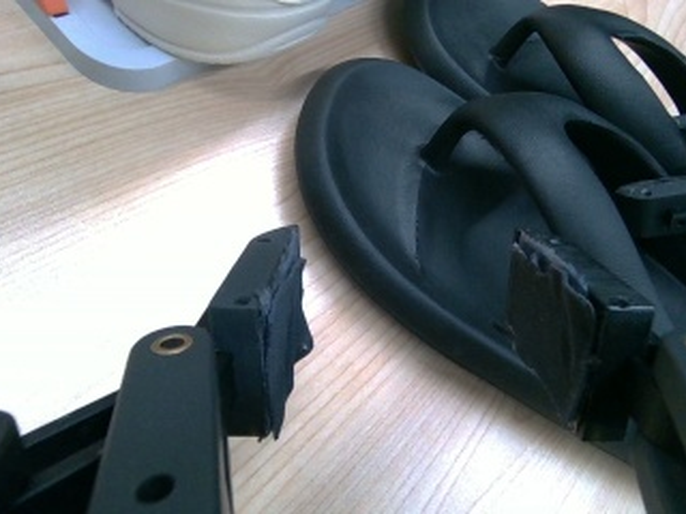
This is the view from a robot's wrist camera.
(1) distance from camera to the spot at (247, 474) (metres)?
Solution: 0.144
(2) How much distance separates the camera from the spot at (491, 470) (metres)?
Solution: 0.174
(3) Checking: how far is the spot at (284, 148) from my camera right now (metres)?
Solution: 0.192
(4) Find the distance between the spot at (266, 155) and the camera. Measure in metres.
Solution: 0.187
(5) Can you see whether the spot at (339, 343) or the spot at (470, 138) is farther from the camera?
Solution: spot at (470, 138)
